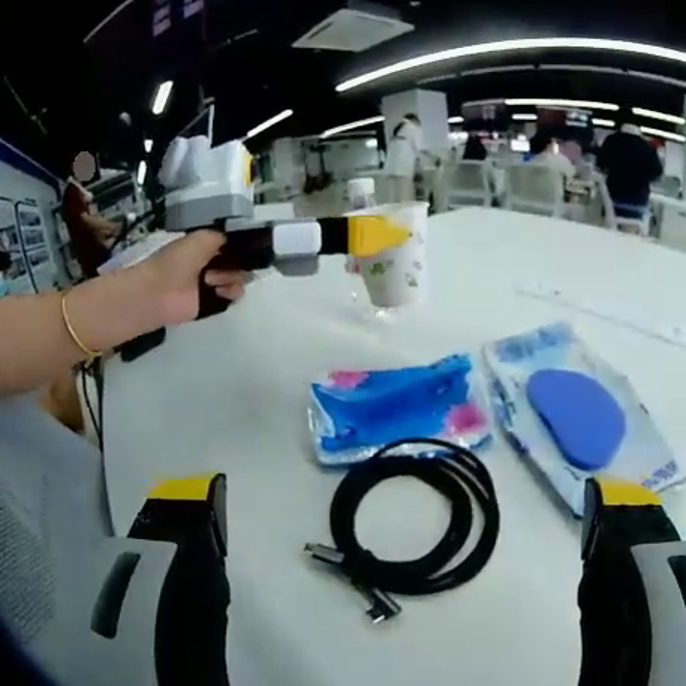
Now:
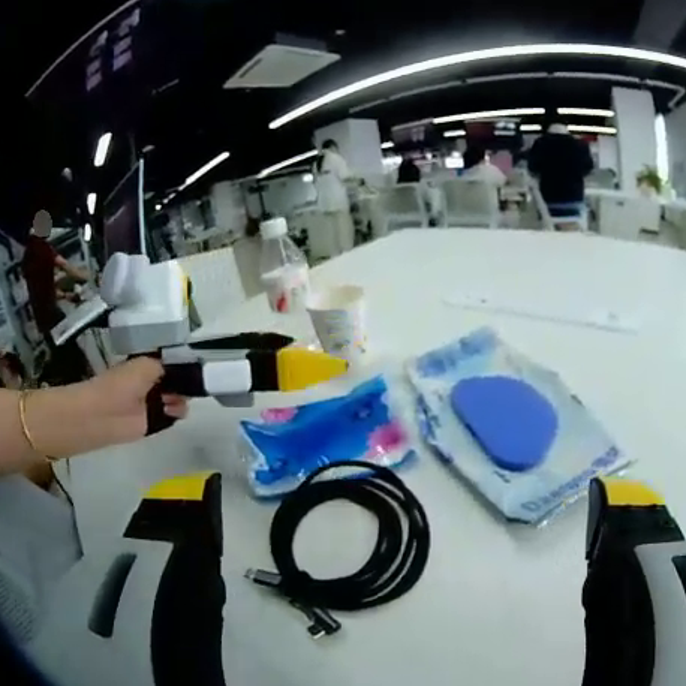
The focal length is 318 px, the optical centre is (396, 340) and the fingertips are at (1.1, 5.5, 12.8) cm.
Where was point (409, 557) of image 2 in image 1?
[476, 545]
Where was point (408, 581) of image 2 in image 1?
[473, 569]
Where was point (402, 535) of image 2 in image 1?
[471, 521]
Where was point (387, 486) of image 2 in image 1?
[460, 468]
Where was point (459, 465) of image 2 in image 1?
[533, 456]
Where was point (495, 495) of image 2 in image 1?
[565, 490]
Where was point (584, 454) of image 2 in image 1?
[647, 463]
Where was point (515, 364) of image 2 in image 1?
[590, 363]
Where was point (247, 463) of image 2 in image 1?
[313, 427]
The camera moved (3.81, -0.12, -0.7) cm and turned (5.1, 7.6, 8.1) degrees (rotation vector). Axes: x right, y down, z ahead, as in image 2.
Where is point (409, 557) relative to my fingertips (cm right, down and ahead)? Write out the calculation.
In image 1: (476, 545)
Lens distortion: too large to triangulate
Depth ~ 15.7 cm
Right of the camera ~ 0.8 cm
Down from the camera ~ 13.0 cm
From the fingertips = (right, down, depth) - fingertips = (0.8, 13.0, 15.7) - (1.1, 5.5, 12.8) = (-0.3, 7.5, 2.9) cm
Between the fingers? no
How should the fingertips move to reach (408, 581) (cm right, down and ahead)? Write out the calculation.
In image 1: (473, 569)
Lens distortion: too large to triangulate
Depth ~ 14.3 cm
Right of the camera ~ 0.7 cm
Down from the camera ~ 13.8 cm
From the fingertips = (right, down, depth) - fingertips = (0.7, 13.8, 14.3) - (1.1, 5.5, 12.8) = (-0.4, 8.3, 1.5) cm
Between the fingers? no
